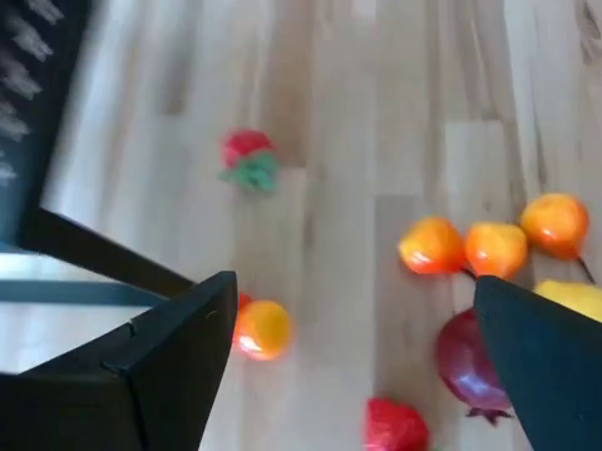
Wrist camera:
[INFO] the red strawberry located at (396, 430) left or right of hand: Right
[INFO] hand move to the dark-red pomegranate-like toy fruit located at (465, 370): Right 5.4 cm, down 6.6 cm, forward 5.2 cm
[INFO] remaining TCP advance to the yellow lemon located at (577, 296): 6.9 cm
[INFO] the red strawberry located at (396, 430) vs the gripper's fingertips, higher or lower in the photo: Lower
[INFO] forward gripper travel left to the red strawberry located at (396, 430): 5.0 cm
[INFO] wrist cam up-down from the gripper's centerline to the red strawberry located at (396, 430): Down 9.9 cm
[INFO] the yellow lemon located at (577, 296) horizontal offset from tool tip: Right 10.8 cm
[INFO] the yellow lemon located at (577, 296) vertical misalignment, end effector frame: Down 3.8 cm
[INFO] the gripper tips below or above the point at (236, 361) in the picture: Above
